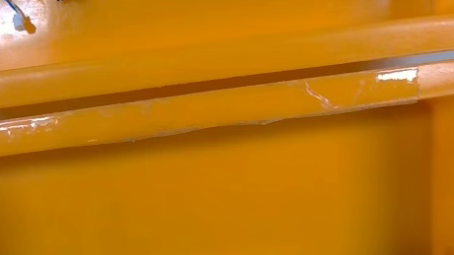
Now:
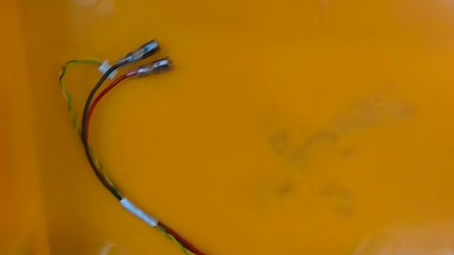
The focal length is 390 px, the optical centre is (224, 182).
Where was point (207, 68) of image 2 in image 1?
out of view
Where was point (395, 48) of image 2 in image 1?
[248, 250]
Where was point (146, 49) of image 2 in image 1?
out of view
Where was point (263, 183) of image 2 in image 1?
out of view
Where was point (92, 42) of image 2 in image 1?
out of view
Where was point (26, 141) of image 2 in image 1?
out of view
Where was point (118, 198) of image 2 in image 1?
out of view
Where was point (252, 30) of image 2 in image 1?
out of view
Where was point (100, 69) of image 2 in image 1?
out of view
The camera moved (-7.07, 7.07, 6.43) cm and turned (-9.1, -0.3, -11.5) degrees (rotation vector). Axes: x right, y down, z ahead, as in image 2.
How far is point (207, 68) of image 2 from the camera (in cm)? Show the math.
Match in image 1: out of view, so can't triangulate
Estimated depth ≈ 19.3 cm
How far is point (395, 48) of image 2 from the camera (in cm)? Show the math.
Match in image 1: (248, 250)
Lens distortion: small
Corrected for the turn = (248, 250) rotated by (9.1, 0.3, 11.5) degrees = (242, 191)
Parallax in x = 242 − 395 = -153 px
Pixels from centre = 242 − 224 = 18 px
Depth = (focal length × move right − pixels from centre × move ahead) ÷ parallax = (390 × (-7.07) − 18 × 6.43) ÷ (-153) = (-2757.3 − 115.74) ÷ (-153) = -2873.04 ÷ (-153) = 18.8 cm
